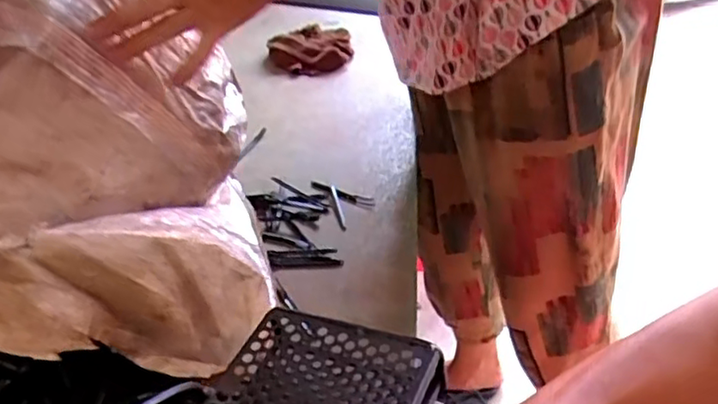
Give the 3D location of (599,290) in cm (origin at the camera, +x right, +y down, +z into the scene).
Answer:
(28.5, 10.5, 76.5)

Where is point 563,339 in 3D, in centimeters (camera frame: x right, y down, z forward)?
(25.7, 17.3, 80.8)

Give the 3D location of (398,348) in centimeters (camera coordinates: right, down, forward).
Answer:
(2.9, 10.7, 47.0)

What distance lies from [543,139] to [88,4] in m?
0.44

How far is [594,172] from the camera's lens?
25.91 inches

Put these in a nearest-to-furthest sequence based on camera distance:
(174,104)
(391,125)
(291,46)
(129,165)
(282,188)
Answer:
(129,165)
(174,104)
(282,188)
(391,125)
(291,46)

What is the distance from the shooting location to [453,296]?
1.04m

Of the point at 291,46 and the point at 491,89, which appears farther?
the point at 291,46

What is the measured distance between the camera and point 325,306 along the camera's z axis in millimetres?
626

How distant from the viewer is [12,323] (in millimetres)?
443

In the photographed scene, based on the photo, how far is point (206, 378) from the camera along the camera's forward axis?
1.701ft

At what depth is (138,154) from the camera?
563mm

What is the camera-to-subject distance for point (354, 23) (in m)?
1.18

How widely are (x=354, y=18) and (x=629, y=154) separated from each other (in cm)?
60.6

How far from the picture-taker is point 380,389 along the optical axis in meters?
0.47

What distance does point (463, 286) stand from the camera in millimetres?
1030

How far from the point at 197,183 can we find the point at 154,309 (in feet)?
0.54

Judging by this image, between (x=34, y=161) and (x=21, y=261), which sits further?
(x=34, y=161)

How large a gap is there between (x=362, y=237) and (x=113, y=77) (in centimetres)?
30.4

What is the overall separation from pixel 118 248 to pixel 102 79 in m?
0.16

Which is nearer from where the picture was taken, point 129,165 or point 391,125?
point 129,165

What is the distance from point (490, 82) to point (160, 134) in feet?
1.10

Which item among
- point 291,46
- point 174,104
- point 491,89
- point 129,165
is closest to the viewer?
point 129,165
